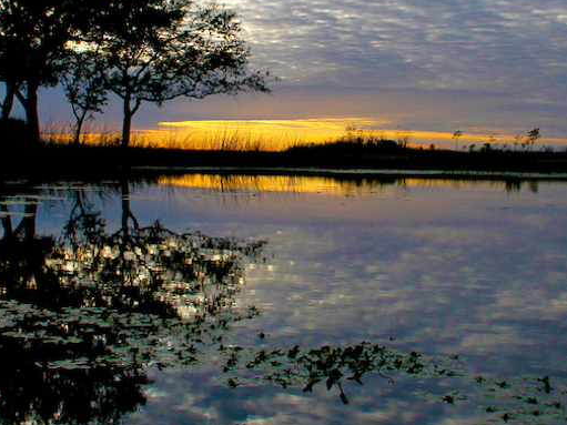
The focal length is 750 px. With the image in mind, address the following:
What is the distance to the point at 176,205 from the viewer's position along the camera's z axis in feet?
76.2

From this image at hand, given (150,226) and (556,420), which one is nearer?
(556,420)

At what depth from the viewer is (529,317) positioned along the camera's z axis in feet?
30.2

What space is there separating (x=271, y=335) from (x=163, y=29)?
47.9 meters

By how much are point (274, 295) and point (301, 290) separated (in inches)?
22.0

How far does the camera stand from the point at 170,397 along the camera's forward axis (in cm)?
635

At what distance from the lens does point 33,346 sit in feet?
25.2

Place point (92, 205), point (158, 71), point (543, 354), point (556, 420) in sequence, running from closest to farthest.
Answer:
point (556, 420) → point (543, 354) → point (92, 205) → point (158, 71)

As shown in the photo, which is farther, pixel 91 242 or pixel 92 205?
pixel 92 205

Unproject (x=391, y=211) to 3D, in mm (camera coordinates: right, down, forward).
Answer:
(3091, -38, 21377)

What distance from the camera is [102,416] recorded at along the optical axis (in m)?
5.97

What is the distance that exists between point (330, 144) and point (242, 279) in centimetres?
5473

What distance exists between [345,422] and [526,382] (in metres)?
1.91

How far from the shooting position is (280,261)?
508 inches

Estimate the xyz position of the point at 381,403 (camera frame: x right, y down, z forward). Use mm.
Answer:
(817, 1571, 6304)

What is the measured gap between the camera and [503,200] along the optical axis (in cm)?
2656

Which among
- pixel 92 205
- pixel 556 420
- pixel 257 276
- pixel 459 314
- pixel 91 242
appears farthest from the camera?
pixel 92 205

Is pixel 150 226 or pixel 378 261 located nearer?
pixel 378 261

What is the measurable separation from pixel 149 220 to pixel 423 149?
5038 centimetres

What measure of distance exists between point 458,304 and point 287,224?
8725 millimetres

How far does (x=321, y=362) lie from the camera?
7275 mm

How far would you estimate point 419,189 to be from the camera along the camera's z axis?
32013 mm

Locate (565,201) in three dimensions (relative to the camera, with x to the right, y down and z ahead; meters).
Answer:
(10.27, -0.40, 26.85)
